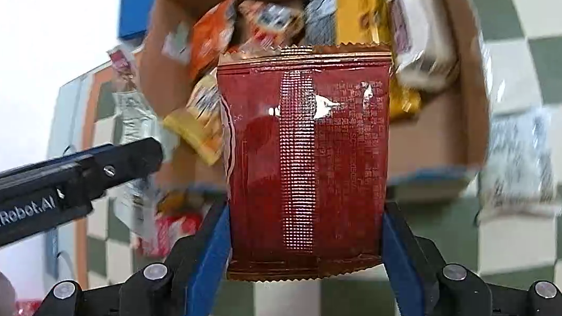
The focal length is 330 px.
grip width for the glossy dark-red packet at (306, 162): 5.5 cm
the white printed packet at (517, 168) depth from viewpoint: 22.8 cm
